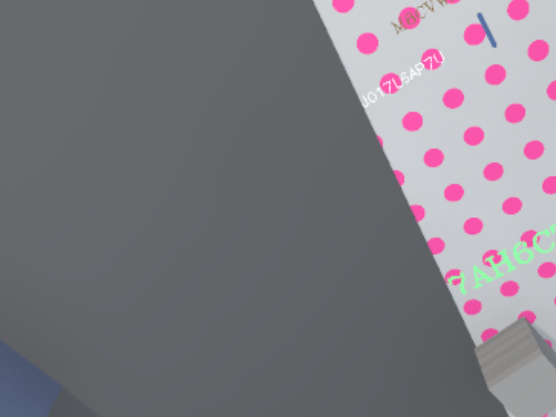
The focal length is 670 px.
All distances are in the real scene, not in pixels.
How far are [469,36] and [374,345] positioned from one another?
119 mm

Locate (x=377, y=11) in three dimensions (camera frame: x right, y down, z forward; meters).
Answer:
(0.030, -0.060, 0.201)

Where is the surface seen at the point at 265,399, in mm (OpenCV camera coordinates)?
(-5, 74, 266)

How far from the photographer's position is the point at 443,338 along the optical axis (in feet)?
0.82

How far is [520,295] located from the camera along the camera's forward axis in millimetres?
242

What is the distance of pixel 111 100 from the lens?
0.22 metres

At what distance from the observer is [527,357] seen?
0.23 metres

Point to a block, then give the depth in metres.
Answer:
(524, 371), 0.228 metres

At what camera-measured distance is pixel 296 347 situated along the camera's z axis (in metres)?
0.26

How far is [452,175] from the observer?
0.731ft

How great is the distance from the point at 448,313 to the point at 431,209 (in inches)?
1.70

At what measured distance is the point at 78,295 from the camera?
249mm

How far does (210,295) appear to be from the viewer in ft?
0.81
